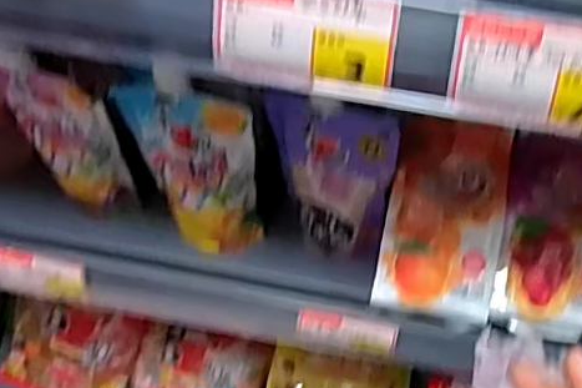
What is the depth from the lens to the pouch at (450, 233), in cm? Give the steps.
Edges: (463, 121), (428, 313)
Physical size across the view ≈ 13.0 cm
Apparent size = √((463 - 428)² + (313 - 121)²) = 195 px
Focal length ≈ 730 px
Depth = focal length · physical size / apparent size = 730 · 13.0 / 195 = 48.7 cm
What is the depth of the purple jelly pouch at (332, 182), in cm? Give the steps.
Edges: (329, 101), (329, 252)
Physical size across the view ≈ 9.8 cm
Apparent size = 252 - 101 = 151 px
Depth = focal length · physical size / apparent size = 730 · 9.8 / 151 = 47.4 cm
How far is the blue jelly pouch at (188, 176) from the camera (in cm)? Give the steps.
Edges: (152, 82), (238, 250)
Physical size across the view ≈ 12.5 cm
Apparent size = √((238 - 152)² + (250 - 82)²) = 189 px
Depth = focal length · physical size / apparent size = 730 · 12.5 / 189 = 48.3 cm
